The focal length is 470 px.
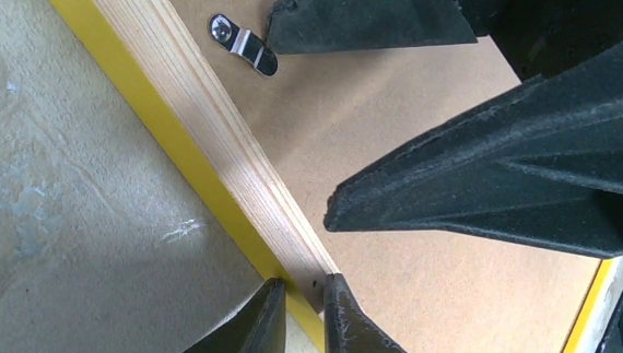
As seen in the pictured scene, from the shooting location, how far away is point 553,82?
3.25 inches

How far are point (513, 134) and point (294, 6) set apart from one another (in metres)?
0.069

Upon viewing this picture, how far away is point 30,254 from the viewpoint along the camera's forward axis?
0.356ft

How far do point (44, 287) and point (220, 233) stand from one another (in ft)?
0.157

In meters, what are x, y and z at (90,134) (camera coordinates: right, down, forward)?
(-0.053, -0.010, 0.115)

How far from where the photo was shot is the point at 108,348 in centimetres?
12.2

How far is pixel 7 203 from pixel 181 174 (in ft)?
0.137

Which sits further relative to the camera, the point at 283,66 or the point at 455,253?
the point at 455,253

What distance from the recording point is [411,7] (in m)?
0.134

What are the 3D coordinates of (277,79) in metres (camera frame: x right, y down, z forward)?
(-0.010, -0.029, 0.143)

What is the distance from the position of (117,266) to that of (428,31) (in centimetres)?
11.1

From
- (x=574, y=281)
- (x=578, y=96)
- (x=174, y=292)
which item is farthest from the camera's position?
(x=574, y=281)

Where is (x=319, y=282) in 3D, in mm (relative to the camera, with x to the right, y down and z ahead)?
(3, 33, 146)

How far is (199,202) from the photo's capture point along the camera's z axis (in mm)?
136

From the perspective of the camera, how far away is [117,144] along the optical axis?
0.392ft

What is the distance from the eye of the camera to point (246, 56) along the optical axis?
5.18 inches

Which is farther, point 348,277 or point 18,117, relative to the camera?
point 348,277

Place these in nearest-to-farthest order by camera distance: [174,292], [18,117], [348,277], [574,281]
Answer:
[18,117], [174,292], [348,277], [574,281]

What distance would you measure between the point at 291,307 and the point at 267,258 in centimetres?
2.5

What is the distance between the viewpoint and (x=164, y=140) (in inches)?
4.84

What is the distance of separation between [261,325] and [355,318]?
0.021 meters

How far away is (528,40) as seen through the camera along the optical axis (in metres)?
0.139

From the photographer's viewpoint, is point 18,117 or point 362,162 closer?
point 18,117
